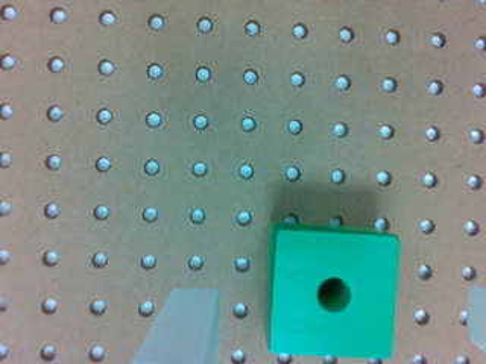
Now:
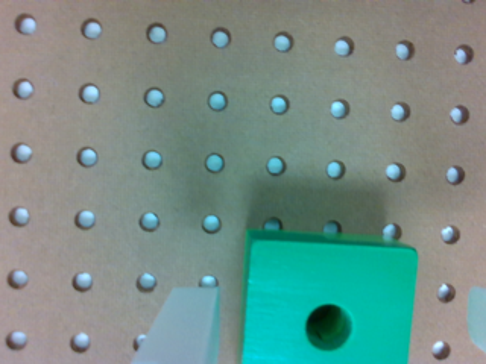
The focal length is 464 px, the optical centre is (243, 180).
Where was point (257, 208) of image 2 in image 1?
[278, 206]
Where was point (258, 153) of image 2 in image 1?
[279, 164]
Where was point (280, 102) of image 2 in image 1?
[295, 124]
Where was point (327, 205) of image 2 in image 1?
[332, 203]
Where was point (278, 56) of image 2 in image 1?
[294, 90]
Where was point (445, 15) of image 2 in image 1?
[421, 58]
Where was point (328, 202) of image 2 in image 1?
[333, 201]
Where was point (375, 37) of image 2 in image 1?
[368, 75]
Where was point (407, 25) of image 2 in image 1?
[392, 65]
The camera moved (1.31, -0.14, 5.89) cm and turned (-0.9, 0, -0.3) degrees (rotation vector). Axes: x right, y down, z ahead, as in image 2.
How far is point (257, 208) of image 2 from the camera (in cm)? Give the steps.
Match in image 1: (278, 206)
Lens distortion: small
With the camera's turn undone = (278, 206) rotated by (0.9, 0, 0.3) degrees = (278, 199)
Shift in x = 278 - 257 = 21 px
Pixels from centre = 278 - 243 = 35 px
Depth = (focal length × move right - pixels from centre × move ahead) / shift = (464 × 1.31 - 35 × 5.89) / 21 = (607.84 - 206.15) / 21 = 401.69 / 21 = 19.1 cm
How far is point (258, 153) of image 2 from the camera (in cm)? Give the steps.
Match in image 1: (279, 164)
Lens distortion: small
With the camera's turn undone = (279, 164) rotated by (0.9, 0, 0.3) degrees = (279, 157)
Shift in x = 279 - 258 = 21 px
Pixels from centre = 279 - 243 = 36 px
Depth = (focal length × move right - pixels from centre × move ahead) / shift = (464 × 1.31 - 36 × 5.89) / 21 = (607.84 - 212.04) / 21 = 395.8 / 21 = 18.8 cm
